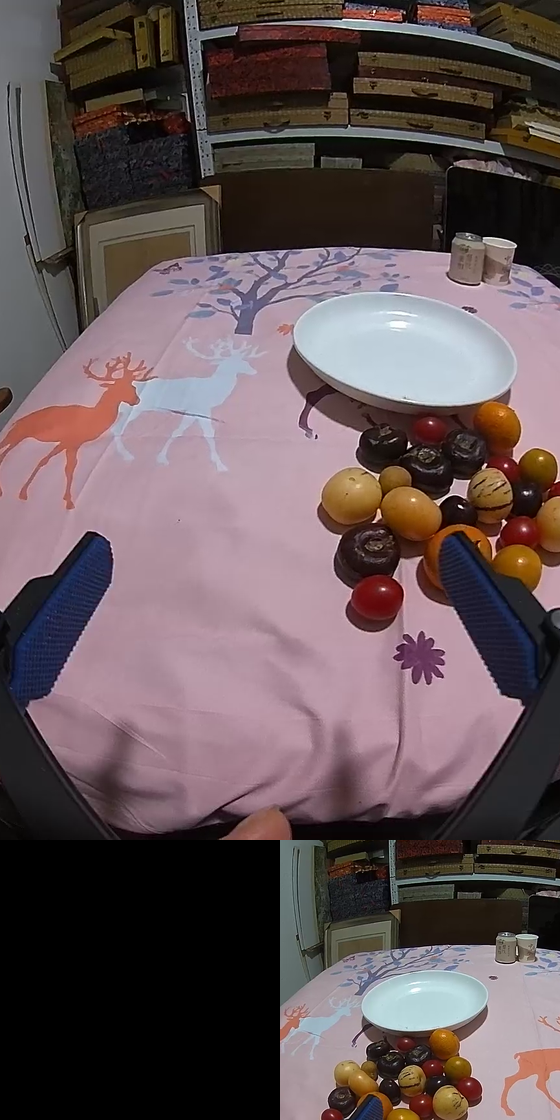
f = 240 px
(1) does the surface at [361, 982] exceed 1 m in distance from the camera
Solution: no
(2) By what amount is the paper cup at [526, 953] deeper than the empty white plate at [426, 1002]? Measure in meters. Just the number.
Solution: 0.175
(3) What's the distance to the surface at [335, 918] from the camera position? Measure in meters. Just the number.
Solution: 1.910
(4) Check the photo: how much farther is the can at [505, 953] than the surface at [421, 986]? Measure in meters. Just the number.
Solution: 0.119
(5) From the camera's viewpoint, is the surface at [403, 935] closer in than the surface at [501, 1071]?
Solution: no
